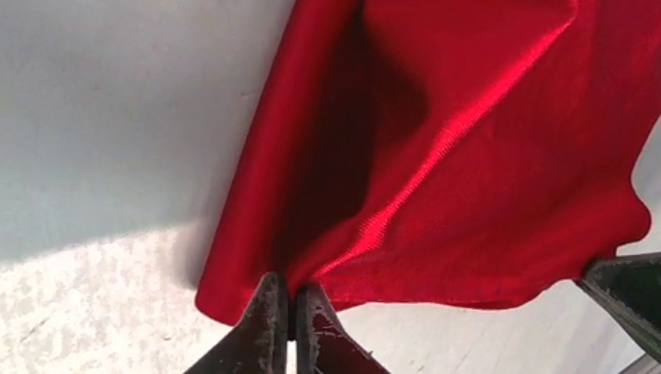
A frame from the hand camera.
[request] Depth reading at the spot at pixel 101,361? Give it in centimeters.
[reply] about 15.1 cm
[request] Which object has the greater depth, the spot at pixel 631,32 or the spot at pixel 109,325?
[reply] the spot at pixel 631,32
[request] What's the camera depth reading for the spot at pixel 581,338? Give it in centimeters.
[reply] about 42.6 cm
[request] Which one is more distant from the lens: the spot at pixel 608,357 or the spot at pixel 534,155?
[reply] the spot at pixel 608,357
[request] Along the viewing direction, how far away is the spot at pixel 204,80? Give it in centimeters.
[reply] about 13.5 cm
